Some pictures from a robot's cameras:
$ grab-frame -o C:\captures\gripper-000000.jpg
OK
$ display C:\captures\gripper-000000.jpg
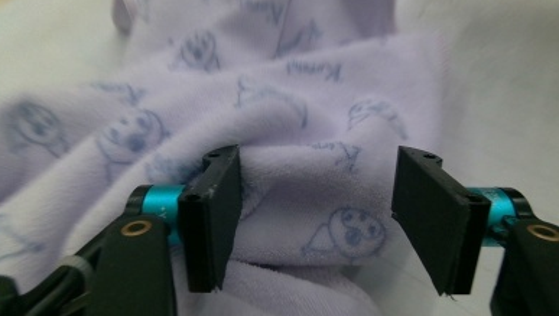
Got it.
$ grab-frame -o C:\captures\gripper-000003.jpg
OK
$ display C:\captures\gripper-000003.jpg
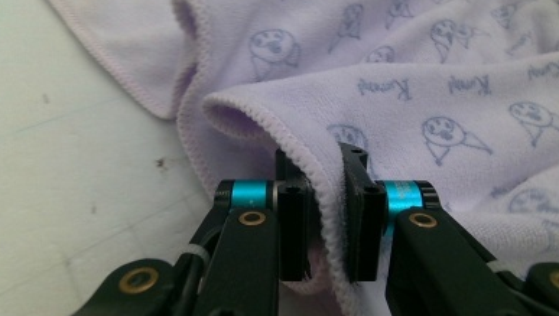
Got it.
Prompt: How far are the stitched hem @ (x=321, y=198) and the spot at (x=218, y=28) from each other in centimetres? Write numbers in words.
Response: six centimetres

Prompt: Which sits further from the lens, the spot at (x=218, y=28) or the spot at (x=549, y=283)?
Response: the spot at (x=218, y=28)

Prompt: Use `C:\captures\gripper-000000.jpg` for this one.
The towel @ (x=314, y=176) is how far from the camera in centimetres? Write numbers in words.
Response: nine centimetres

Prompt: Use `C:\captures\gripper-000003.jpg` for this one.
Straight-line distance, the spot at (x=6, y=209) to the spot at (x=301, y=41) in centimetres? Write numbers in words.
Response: twelve centimetres

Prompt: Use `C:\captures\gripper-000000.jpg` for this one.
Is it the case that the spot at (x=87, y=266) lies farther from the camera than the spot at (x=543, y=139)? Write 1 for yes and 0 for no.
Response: 0

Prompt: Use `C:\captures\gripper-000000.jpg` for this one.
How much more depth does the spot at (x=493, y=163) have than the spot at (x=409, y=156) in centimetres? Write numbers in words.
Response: six centimetres

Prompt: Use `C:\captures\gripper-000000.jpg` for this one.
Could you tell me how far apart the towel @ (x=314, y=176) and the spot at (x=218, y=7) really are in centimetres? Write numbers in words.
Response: eleven centimetres

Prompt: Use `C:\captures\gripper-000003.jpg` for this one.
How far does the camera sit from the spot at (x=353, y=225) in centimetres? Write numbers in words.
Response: eight centimetres

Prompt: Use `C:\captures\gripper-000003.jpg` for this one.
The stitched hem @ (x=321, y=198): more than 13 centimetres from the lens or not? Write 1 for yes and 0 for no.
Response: 0

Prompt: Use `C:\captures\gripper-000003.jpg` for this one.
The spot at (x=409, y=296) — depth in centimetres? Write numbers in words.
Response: seven centimetres

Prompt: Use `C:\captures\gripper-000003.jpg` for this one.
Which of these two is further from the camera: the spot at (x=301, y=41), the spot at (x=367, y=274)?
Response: the spot at (x=301, y=41)

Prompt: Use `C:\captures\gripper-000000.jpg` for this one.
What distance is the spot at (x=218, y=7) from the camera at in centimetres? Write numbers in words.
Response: sixteen centimetres

